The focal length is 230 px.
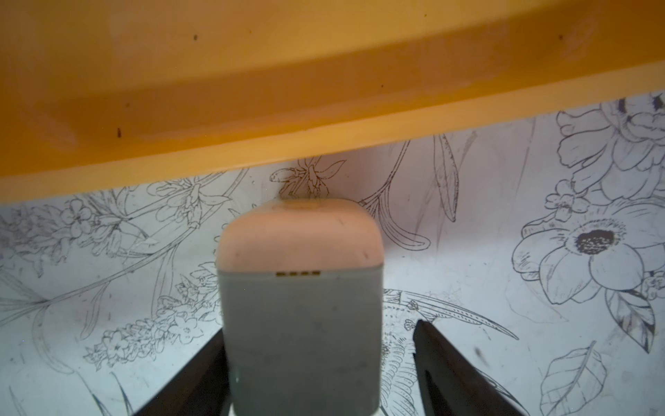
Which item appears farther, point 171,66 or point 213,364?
point 171,66

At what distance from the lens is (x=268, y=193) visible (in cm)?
14.8

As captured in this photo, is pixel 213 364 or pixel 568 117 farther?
pixel 568 117

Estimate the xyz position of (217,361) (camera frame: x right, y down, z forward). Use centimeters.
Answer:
(-3.7, 4.9, 7.8)

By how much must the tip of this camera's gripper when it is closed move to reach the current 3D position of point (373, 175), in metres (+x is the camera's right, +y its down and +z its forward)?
(0.028, -0.067, 0.049)

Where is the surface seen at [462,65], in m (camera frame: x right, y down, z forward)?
(0.076, -0.073, 0.131)

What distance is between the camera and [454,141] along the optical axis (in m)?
0.14

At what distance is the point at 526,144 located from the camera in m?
0.14

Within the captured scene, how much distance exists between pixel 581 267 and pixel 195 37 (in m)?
0.27

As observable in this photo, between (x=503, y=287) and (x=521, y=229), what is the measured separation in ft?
0.12

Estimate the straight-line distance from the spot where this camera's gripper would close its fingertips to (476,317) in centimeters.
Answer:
11.5

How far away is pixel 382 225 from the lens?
148 mm

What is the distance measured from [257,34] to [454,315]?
7.95 inches

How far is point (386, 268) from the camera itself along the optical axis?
0.497 feet

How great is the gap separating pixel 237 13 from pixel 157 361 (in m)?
0.22

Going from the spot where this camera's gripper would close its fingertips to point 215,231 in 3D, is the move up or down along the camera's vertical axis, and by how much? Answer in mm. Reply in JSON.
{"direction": "up", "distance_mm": 34}

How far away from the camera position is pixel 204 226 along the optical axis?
0.15 m

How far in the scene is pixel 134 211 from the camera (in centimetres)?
15.2

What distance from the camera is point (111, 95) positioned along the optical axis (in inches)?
5.48

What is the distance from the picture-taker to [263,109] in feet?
0.45

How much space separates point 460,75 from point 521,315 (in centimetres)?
14.7

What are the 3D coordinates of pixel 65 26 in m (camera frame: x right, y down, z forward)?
(-0.151, -0.096, 0.135)

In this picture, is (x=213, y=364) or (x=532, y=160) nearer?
(x=213, y=364)

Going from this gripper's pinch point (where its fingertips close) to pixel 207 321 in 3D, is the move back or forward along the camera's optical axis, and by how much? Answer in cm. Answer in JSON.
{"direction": "forward", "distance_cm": 6.4}

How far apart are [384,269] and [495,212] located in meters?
0.08
